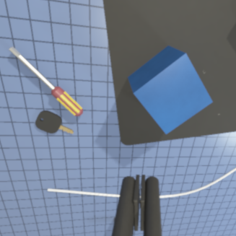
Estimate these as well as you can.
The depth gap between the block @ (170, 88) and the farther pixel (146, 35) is 3.7 cm.
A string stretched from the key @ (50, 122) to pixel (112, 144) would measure 8.5 cm.
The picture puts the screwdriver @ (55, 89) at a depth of 24.0 cm.
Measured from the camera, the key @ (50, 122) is 26.7 cm away.
